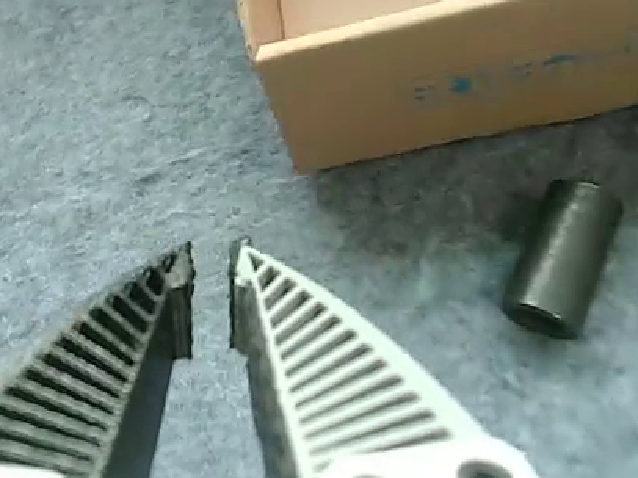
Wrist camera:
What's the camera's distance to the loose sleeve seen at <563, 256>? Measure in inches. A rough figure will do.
6 inches
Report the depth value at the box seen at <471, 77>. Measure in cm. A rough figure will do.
17 centimeters
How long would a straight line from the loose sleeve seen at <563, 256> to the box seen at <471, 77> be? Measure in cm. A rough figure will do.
5 centimeters
